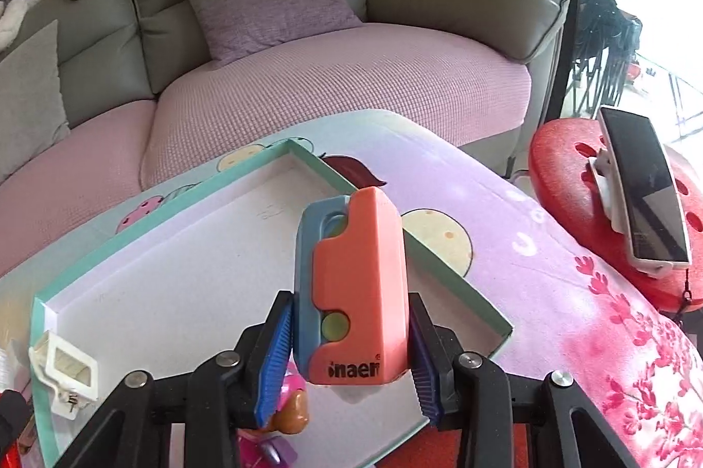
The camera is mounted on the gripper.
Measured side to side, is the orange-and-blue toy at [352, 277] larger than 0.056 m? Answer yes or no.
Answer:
no
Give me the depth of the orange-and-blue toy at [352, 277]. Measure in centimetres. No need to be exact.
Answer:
approx. 10 cm
